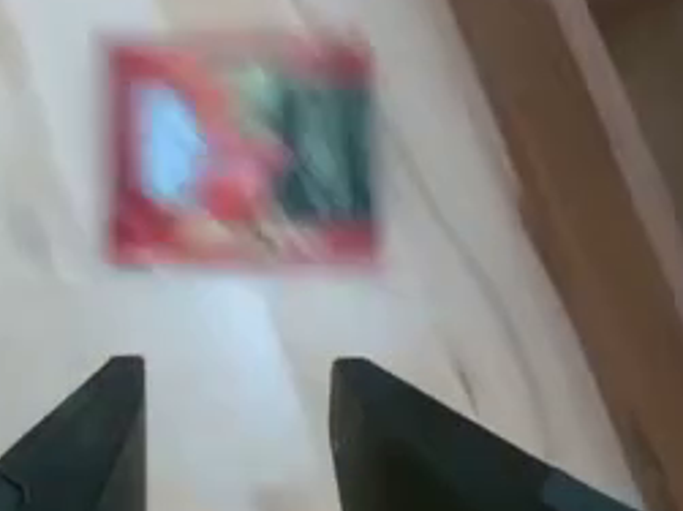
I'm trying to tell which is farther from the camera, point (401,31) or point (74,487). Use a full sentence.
Comparing point (74,487) and point (401,31), the more distant object is point (401,31).
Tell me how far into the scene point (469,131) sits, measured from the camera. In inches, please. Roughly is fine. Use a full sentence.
The depth of point (469,131) is 10 in.
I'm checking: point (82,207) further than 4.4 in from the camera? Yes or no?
Yes
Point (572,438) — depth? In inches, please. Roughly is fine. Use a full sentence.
In camera coordinates, point (572,438) has a depth of 10 in.
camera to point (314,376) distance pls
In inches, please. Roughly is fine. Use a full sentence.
Relative to the camera, point (314,376) sits at a depth of 10 in.
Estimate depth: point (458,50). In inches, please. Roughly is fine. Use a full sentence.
The range from the camera to point (458,50) is 11 in.
